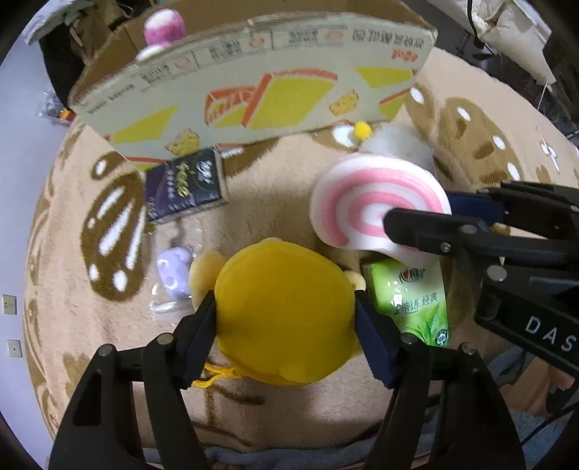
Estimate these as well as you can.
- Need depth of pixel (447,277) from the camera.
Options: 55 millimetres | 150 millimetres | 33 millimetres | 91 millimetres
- 150 millimetres
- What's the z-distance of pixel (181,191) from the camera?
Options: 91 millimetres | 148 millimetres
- 148 millimetres
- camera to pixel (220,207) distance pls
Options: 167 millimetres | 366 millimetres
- 167 millimetres
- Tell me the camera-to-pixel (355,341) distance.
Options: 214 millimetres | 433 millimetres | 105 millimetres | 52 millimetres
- 105 millimetres
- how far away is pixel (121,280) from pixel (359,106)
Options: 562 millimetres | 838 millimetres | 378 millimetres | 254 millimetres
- 254 millimetres
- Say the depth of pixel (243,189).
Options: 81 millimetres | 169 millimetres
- 169 millimetres
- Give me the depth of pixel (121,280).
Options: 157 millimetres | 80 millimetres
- 157 millimetres
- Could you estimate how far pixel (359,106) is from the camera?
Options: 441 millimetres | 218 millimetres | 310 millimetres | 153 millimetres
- 153 millimetres
